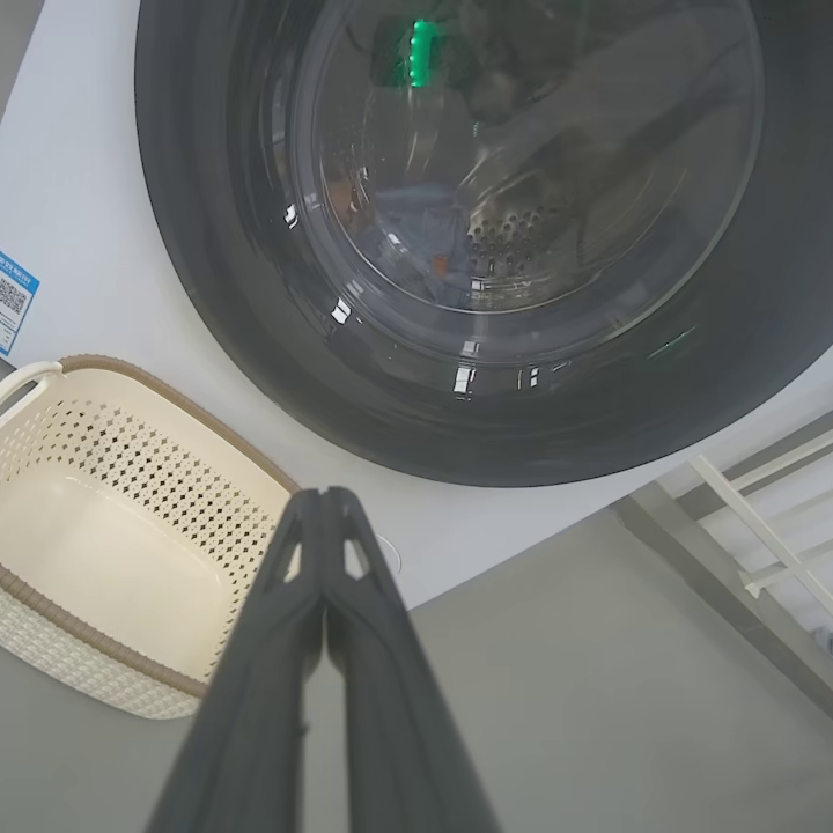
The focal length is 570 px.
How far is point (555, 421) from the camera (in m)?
0.414
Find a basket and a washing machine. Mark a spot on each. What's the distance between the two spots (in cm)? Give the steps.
Basket: at (110, 505), depth ≈ 54.0 cm
Washing machine: at (547, 316), depth ≈ 42.4 cm
Difference in the image plane ≈ 40.9 cm
Depth difference = 54.0 − 42.4 = 11.6 cm
Straight-line distance = √(difference in the image plane² + depth difference²) = √(40.9² + 11.6²) = 42.5 cm
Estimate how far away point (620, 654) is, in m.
0.993
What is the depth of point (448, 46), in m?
0.354
